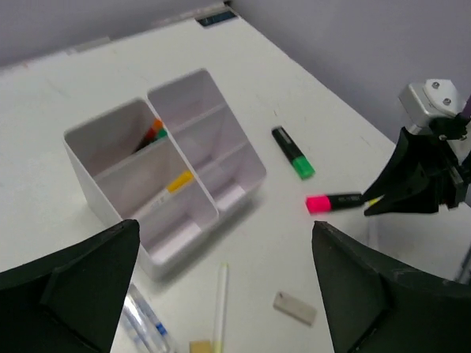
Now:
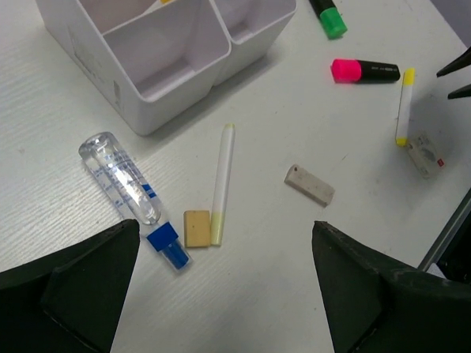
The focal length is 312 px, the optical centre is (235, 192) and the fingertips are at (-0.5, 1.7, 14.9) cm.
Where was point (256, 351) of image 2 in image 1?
out of view
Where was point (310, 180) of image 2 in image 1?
[295, 304]
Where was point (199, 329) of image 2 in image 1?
out of view
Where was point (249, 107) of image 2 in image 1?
[239, 245]
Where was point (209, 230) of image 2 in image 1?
out of view
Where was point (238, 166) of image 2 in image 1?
[233, 298]
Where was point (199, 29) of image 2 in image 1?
[196, 199]
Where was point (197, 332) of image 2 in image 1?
out of view
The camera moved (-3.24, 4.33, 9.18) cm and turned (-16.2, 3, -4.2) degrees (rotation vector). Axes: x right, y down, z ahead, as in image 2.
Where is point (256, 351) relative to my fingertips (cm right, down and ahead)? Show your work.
In image 1: out of view, so can't triangulate
Estimated depth ≈ 28.1 cm
Right of the camera ≈ 1.9 cm
Down from the camera ≈ 14.5 cm
Offset = (right, down, depth) − fingertips = (1.9, 14.5, 28.1) − (-0.5, 1.7, 14.9) = (2.4, 12.8, 13.2) cm
If I closed now, would that point be between the fingertips? no
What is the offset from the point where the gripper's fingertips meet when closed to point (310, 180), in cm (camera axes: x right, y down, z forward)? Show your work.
In image 1: (295, 304)
Lens distortion: small
Without the rotation = (295, 304) rotated by (16.2, -3, 4.2) degrees = (270, 214)
Shift in x = 270 − 310 = -40 px
Pixels from centre = 270 − 235 = 35 px
Depth = (focal length × move right − pixels from centre × move ahead) / shift = (312 × (-3.24) − 35 × 9.18) / (-40) = (-1010.88 − 321.3) / (-40) = -1332.18 / (-40) = 33.3 cm
Right of the camera = (x − centre x) × depth / focal length = (310 − 235) × 33.3 / 312 = 8.0 cm
Down from the camera = (y − centre y) × depth / focal length = (180 − 192) × 33.3 / 312 = -1.3 cm
Offset = (right, down, depth) − fingertips = (8.0, -1.3, 33.3) − (-0.5, 1.7, 14.9) = (8.5, -3.0, 18.4) cm
If I closed now, would that point be between the fingertips? no
